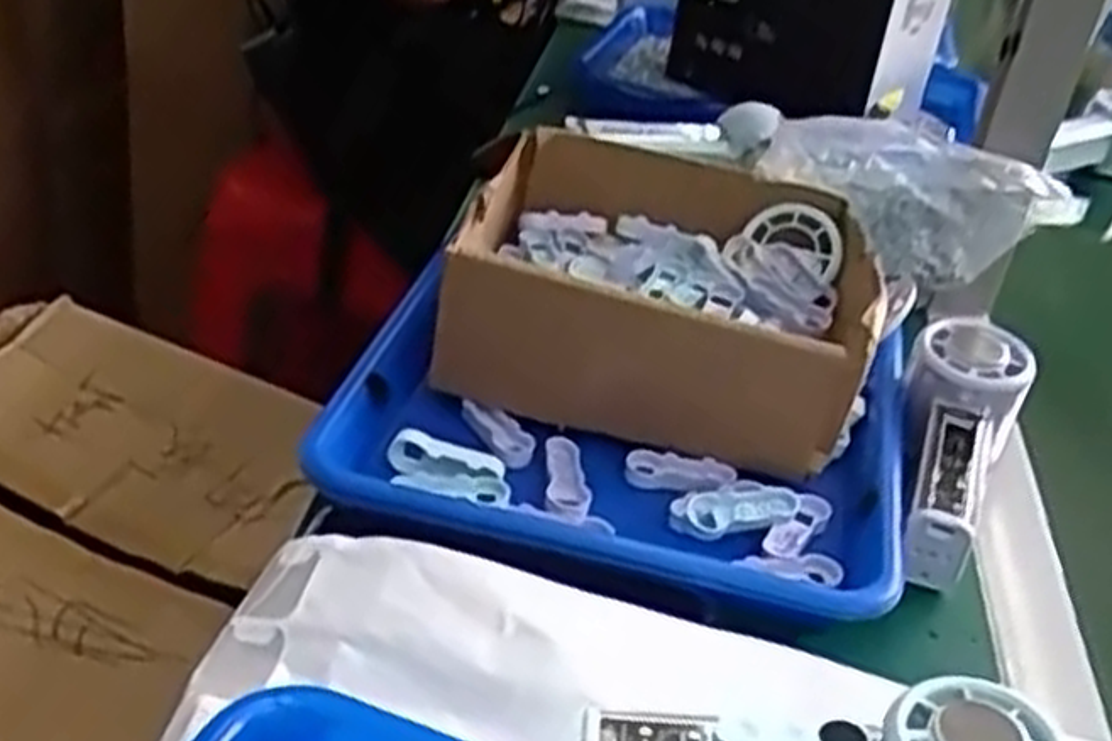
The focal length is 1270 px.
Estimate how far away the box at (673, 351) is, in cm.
64.8
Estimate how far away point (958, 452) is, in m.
0.57
